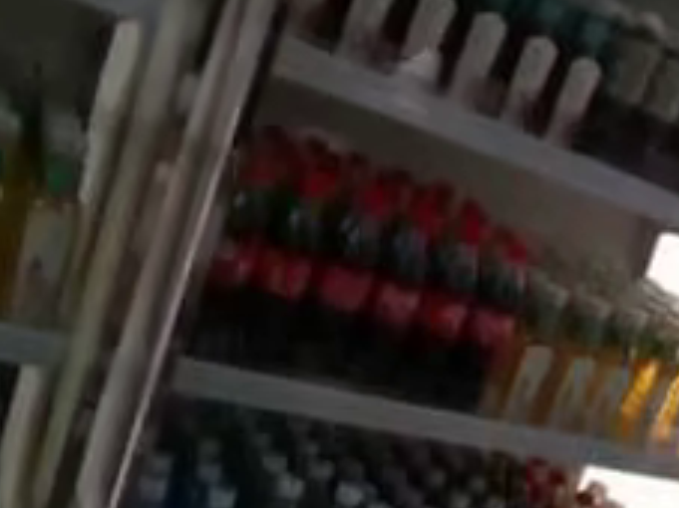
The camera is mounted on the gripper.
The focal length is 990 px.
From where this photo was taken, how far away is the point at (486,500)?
Looks like 1.41 m.
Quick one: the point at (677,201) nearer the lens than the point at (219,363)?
no
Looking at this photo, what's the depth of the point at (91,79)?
Looks like 1.32 m.
